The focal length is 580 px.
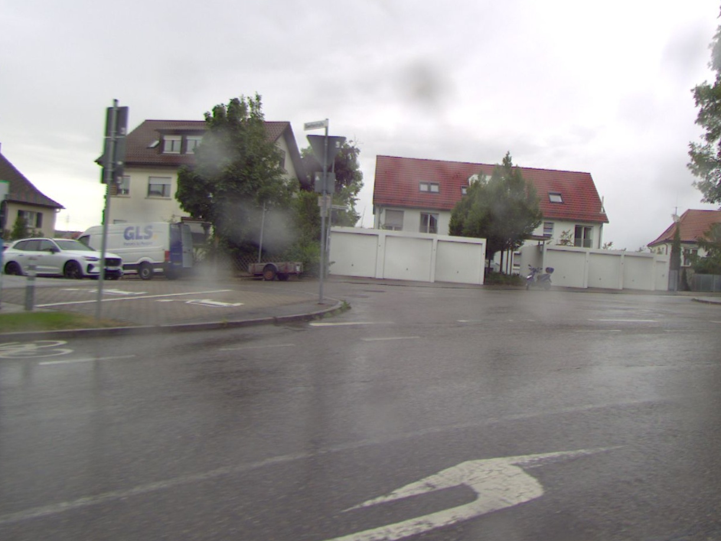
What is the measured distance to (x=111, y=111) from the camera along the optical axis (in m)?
8.41

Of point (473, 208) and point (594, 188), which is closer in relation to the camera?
point (473, 208)

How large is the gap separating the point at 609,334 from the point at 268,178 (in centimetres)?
2283

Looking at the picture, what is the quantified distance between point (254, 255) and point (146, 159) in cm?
1455

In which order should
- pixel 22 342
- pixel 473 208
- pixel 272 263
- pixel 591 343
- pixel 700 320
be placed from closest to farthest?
pixel 22 342 → pixel 591 343 → pixel 700 320 → pixel 272 263 → pixel 473 208

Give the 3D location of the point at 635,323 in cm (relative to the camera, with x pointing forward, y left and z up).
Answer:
(1048, -505, -94)

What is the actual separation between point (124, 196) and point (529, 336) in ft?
120

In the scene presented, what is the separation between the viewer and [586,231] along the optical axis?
170 feet

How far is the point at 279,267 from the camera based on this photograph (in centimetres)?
2533

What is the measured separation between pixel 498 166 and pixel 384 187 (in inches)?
671

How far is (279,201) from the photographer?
3105 cm

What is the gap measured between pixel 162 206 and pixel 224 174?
1533cm

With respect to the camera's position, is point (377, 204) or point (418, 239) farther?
point (377, 204)

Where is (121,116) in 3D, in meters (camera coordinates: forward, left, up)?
(8.36, 3.39, 2.11)

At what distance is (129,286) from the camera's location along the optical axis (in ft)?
41.5

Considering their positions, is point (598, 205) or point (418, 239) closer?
point (418, 239)

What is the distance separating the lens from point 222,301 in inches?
435

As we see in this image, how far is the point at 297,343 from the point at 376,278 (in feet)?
80.0

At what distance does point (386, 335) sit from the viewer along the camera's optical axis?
28.1 feet

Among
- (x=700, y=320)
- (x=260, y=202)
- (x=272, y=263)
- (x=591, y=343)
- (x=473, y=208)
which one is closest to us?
(x=591, y=343)

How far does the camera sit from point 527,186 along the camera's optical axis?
3386 cm

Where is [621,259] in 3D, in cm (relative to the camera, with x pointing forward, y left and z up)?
(4059, -1859, 75)

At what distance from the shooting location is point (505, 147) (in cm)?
3470
